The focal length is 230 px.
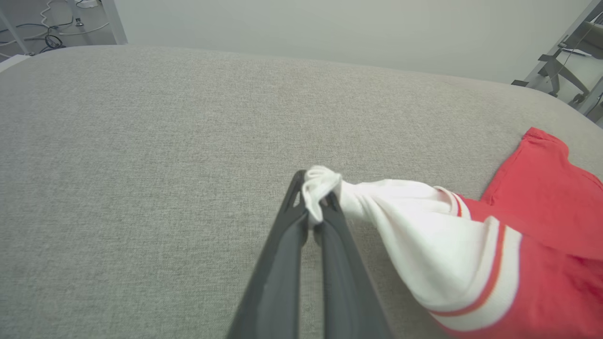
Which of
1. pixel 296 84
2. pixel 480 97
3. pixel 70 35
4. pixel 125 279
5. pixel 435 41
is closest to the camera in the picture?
pixel 125 279

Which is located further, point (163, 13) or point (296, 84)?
point (163, 13)

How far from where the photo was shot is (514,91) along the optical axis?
45.2 centimetres

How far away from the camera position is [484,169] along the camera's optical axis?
24.9 cm

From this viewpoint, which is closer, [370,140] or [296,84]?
[370,140]

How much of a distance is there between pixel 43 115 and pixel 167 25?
42.7 cm

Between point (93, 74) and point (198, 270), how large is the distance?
282mm

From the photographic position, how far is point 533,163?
26.9 cm

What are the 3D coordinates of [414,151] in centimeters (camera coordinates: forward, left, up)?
(24.8, -12.3, 1.1)

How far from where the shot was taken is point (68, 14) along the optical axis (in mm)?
1193

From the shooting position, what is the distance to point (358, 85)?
1.086 ft

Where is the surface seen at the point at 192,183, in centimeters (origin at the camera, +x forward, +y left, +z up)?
(18.4, 8.6, -1.7)

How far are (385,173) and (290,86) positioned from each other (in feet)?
0.544

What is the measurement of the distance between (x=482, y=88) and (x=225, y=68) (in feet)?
1.528

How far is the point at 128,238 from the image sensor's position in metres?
0.152

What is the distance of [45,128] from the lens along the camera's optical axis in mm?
201

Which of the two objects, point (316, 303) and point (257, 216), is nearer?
point (316, 303)

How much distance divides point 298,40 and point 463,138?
1.483ft

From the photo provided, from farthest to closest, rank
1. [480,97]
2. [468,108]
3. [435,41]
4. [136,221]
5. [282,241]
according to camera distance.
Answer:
[435,41]
[480,97]
[468,108]
[136,221]
[282,241]

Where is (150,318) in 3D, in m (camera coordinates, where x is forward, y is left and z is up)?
(0.129, 0.087, -0.091)

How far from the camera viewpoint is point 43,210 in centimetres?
15.3

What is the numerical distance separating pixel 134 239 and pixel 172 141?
9.2 centimetres

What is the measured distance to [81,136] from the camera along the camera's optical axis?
0.655 ft
